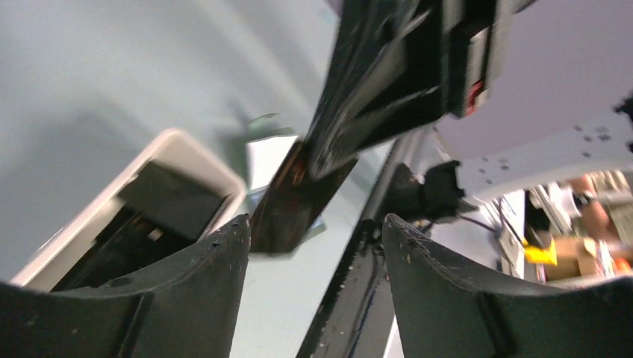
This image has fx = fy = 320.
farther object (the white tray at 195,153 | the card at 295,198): white tray
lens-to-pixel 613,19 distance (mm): 527
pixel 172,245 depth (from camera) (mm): 295
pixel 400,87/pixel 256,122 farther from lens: pixel 256,122
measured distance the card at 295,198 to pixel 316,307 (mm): 288
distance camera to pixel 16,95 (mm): 279
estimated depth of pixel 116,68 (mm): 342
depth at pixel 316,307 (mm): 423
